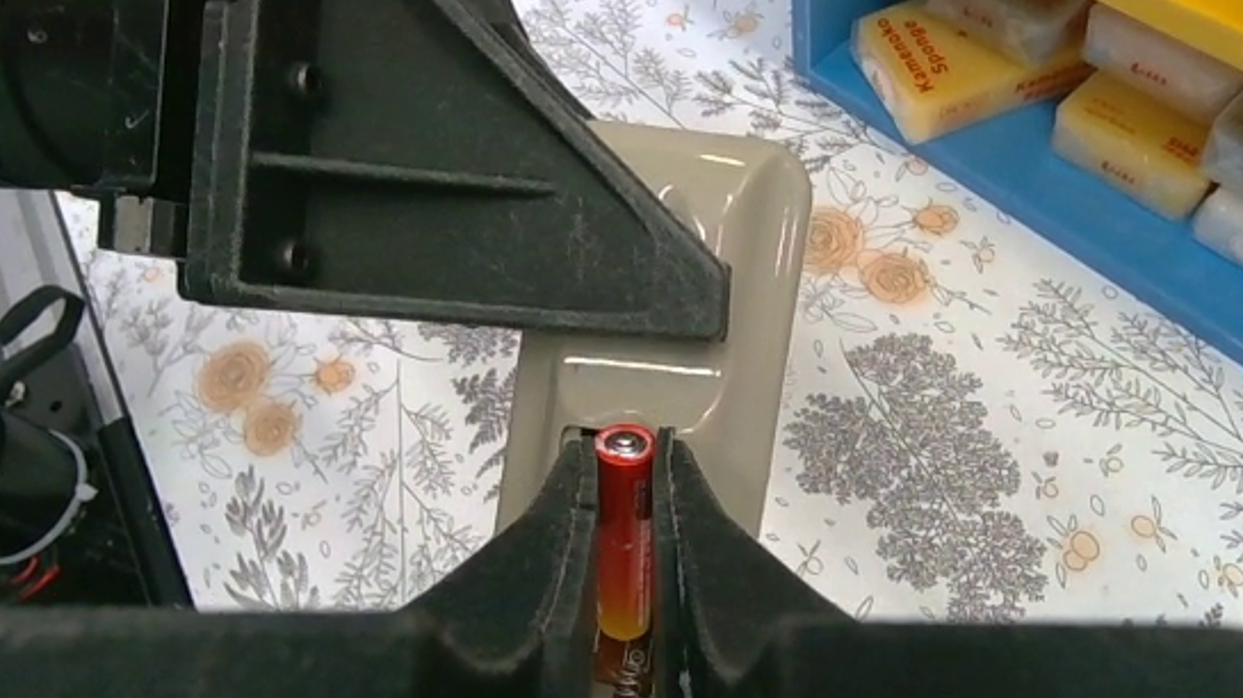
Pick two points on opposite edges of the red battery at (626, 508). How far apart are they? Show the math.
Physical size ≈ 3.3 cm
Opposite edges: (626, 425), (626, 639)
Size in the image = 639 − 425 = 214 px
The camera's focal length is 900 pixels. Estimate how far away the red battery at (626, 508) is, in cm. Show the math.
Distance = focal length × physical size / size in the image = 900 × 3.3 / 214 = 13.9 cm
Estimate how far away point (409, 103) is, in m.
0.151
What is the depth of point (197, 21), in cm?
14.9
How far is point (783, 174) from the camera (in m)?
0.154
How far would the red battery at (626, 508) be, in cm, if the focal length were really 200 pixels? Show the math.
Distance = focal length × physical size / size in the image = 200 × 3.3 / 214 = 3.1 cm
